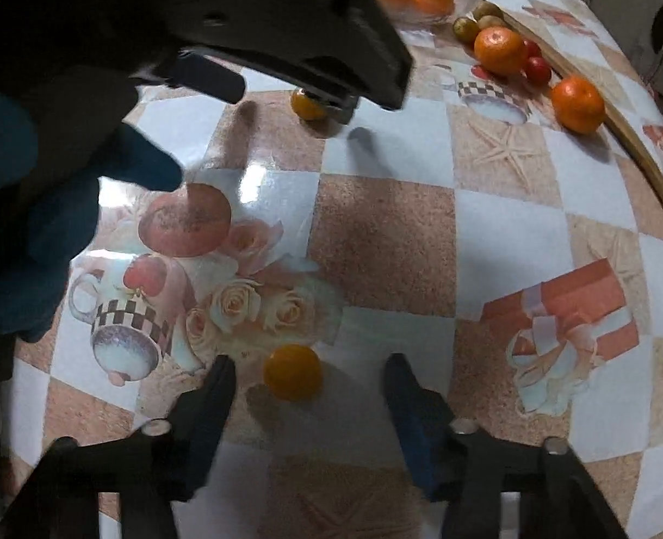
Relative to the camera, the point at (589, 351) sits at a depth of 0.12 m.
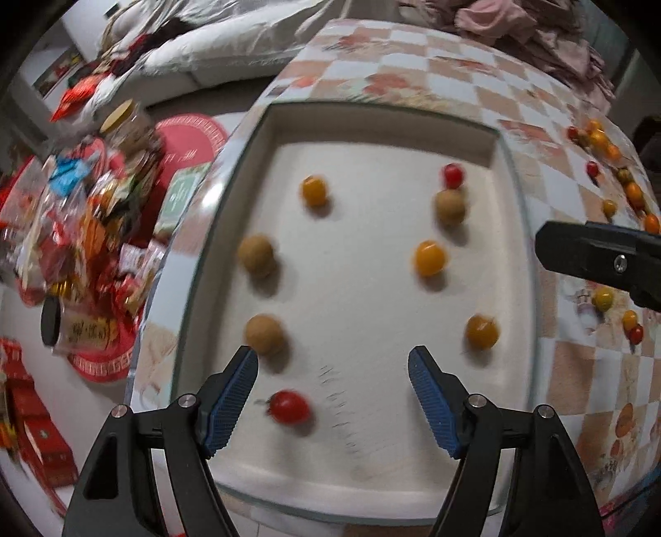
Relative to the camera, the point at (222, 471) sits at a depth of 0.12 m.
